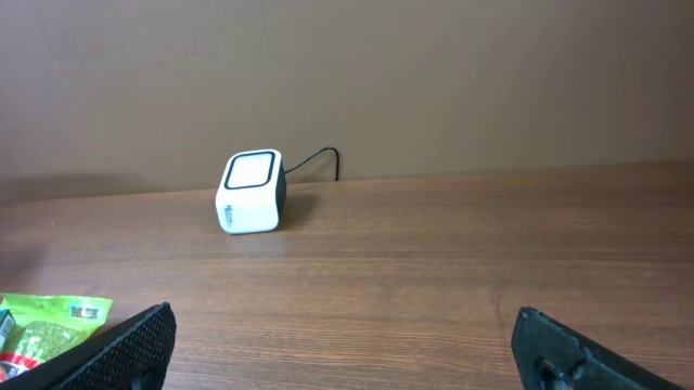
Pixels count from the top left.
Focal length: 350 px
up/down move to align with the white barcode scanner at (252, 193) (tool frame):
down: 5.3 in
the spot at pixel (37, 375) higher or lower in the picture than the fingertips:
lower
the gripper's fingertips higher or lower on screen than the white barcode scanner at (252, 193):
lower
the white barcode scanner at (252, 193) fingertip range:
16.6 in
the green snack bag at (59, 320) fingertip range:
16.2 in
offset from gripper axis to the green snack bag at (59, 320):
left: 11.7 in and down: 7.9 in
